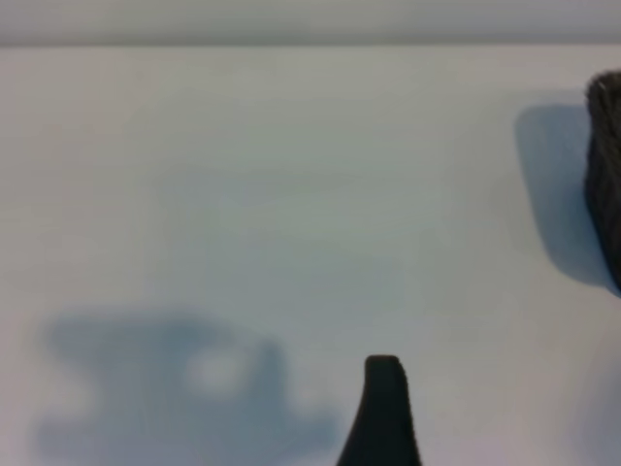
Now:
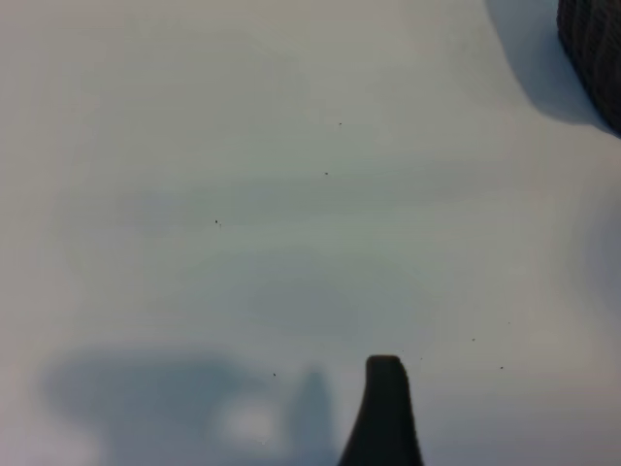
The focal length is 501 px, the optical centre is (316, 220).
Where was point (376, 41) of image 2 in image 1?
[402, 187]
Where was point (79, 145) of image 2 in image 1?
[130, 267]
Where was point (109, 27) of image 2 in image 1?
[166, 151]
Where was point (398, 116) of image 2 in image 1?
[414, 267]
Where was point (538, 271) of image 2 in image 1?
[526, 441]
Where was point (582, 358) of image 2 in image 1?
out of view
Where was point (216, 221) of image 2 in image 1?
[243, 358]
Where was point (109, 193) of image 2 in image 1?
[152, 319]
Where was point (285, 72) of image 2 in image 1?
[318, 211]
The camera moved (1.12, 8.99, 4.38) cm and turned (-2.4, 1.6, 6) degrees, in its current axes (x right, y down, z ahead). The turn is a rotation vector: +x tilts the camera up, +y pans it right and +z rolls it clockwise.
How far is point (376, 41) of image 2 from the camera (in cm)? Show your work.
Same point in image 1: (402, 187)
Lens distortion: small
With the camera's turn undone = (402, 187) rotated by (2.4, -1.6, -6) degrees = (383, 158)
Shift in y = 158 - 41 = 117 px
Pixels from centre = 158 - 220 = -62 px
Depth = (focal length * move down - pixels from centre * move ahead) / shift = (501 * 8.99 - (-62) * 4.38) / 117 = (4503.99 - (-271.56)) / 117 = 4775.55 / 117 = 40.8 cm
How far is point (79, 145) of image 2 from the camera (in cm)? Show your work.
Same point in image 1: (130, 267)
Lens distortion: small
With the camera's turn undone = (130, 267) rotated by (2.4, -1.6, -6) degrees = (120, 266)
Shift in y = 266 - 145 = 121 px
Pixels from centre = 266 - 220 = 46 px
Depth = (focal length * move down - pixels from centre * move ahead) / shift = (501 * 8.99 - 46 * 4.38) / 121 = (4503.99 - 201.48) / 121 = 4302.51 / 121 = 35.6 cm
